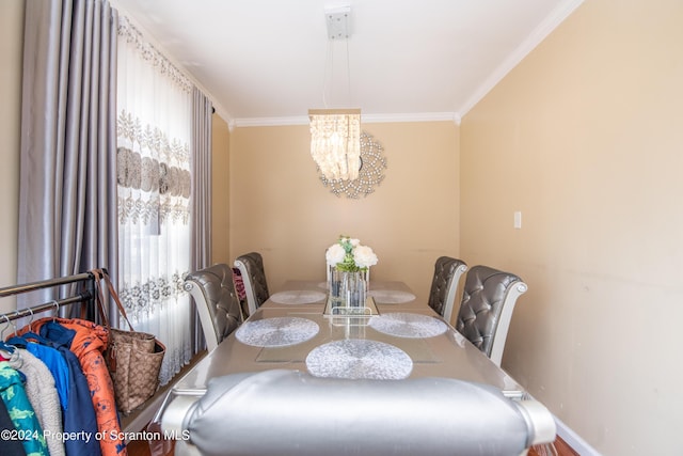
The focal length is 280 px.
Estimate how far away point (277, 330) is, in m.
1.283
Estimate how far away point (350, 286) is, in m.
1.636
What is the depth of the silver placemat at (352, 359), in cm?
98.0
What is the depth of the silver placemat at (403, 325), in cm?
137.3
